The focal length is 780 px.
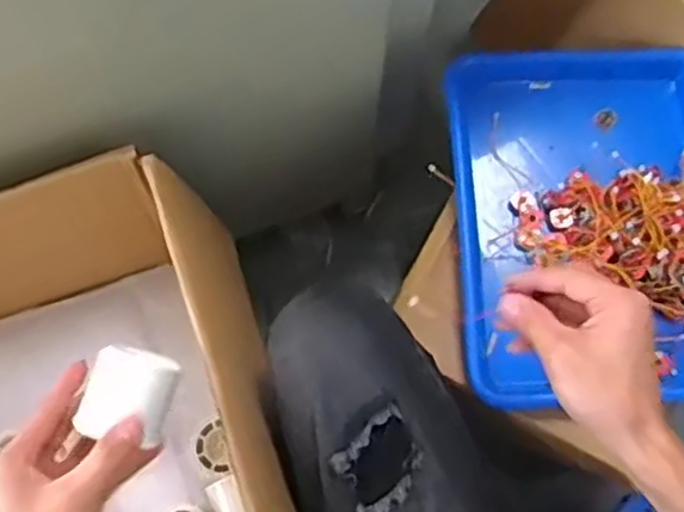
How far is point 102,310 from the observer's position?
0.843m

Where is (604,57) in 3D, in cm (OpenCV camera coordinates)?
(26.3, -19.9, 76.9)

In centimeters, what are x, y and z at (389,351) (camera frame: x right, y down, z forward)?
(3.7, 7.2, 60.2)

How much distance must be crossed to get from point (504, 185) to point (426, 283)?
0.392ft

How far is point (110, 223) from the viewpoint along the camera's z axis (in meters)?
0.659

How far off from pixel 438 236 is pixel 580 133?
17.1 cm

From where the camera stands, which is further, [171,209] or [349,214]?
[349,214]

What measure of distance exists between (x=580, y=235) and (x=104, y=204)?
16.19 inches

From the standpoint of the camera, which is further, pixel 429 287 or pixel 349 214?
pixel 349 214

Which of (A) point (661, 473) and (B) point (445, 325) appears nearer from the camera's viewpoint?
(A) point (661, 473)

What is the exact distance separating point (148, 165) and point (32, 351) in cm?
31.7

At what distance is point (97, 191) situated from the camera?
63.3 centimetres

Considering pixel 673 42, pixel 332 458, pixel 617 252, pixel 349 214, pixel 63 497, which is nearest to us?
pixel 63 497

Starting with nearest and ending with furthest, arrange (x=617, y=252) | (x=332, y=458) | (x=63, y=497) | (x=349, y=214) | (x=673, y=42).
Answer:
(x=63, y=497) < (x=332, y=458) < (x=617, y=252) < (x=673, y=42) < (x=349, y=214)

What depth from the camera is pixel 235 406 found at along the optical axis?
57.3 cm

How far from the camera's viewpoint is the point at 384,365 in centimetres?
58.7

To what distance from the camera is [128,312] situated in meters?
0.832

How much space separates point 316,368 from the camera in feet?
1.923

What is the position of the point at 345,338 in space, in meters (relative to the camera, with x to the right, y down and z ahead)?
(0.003, 0.060, 0.585)

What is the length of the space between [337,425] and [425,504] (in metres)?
0.084

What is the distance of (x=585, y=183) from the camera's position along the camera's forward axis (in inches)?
27.95

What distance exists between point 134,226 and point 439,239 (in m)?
0.275

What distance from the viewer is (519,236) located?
71.1cm
